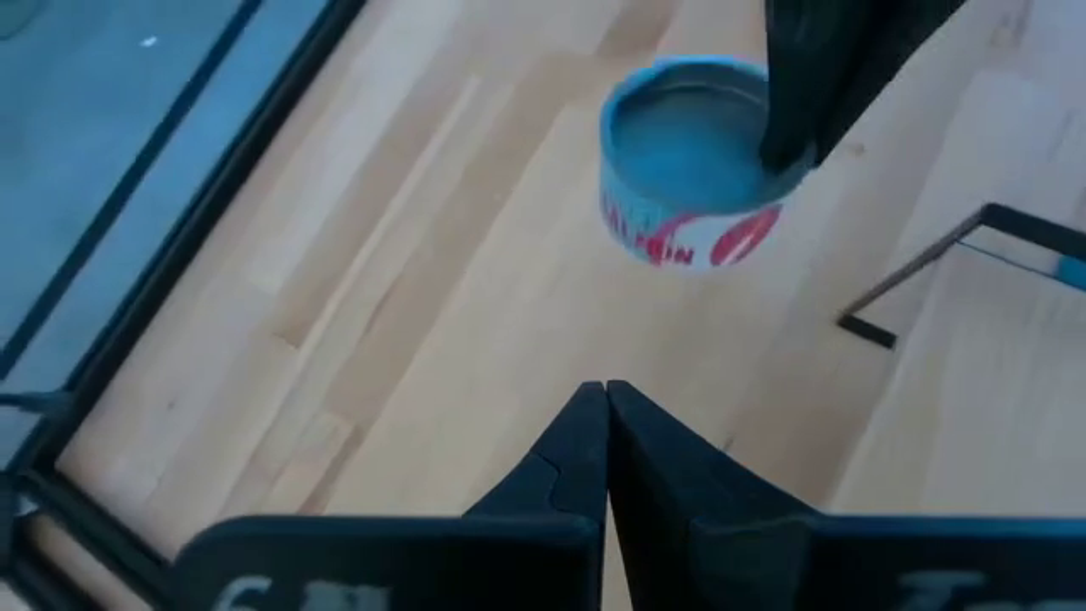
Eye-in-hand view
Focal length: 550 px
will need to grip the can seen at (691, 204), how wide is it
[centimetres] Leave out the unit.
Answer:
6.3
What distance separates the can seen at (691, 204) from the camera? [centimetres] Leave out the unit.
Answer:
16.7
